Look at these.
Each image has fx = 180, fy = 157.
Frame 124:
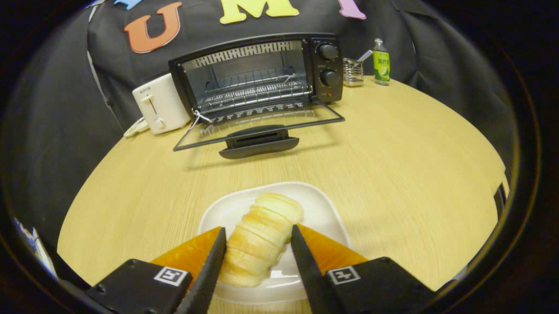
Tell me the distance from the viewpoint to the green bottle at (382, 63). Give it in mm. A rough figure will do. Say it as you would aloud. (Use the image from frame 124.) four hundred twenty-five millimetres
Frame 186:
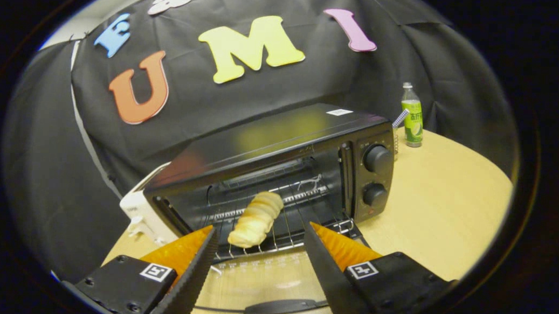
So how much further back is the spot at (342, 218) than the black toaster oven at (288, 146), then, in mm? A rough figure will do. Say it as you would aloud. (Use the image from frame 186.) fifty-nine millimetres
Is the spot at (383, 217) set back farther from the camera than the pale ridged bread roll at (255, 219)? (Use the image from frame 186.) yes
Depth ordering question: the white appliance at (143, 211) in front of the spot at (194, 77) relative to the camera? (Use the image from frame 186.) yes
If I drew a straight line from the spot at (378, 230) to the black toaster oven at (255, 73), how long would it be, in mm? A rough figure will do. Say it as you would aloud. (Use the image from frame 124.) five hundred twenty-three millimetres
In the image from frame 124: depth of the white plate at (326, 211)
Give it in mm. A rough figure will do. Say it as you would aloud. one hundred seventy-one millimetres
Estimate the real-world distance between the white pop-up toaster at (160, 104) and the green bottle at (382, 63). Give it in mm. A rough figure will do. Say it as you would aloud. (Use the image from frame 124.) six hundred sixty-seven millimetres
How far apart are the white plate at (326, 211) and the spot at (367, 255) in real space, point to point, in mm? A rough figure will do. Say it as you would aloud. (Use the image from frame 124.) seventy millimetres
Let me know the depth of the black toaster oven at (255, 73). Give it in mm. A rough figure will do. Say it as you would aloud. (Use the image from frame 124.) four hundred seventy-four millimetres
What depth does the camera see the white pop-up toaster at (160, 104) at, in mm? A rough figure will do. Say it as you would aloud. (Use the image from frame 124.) three hundred thirty-three millimetres
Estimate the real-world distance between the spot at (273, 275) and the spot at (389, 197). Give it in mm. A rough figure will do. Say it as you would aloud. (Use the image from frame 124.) one hundred fifty-four millimetres
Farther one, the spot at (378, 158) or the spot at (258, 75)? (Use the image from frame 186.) the spot at (258, 75)
